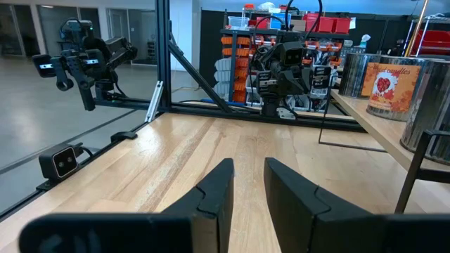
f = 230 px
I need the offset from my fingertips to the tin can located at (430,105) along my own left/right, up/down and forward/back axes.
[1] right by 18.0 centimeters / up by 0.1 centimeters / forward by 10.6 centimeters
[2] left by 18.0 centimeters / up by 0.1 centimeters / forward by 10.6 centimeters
1

